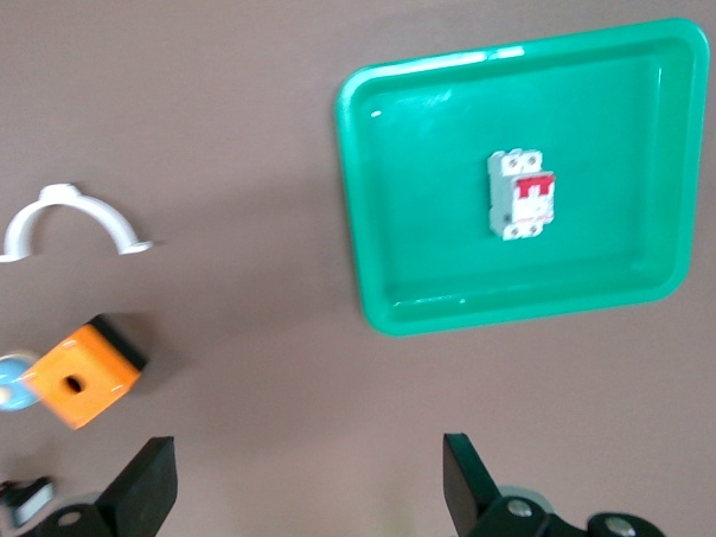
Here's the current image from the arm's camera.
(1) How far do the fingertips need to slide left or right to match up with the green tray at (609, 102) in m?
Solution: 0.273 m to the right
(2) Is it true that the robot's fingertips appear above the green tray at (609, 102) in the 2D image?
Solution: No
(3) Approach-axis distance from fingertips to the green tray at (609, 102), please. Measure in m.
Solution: About 0.294 m
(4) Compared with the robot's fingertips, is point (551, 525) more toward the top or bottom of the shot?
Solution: Bottom
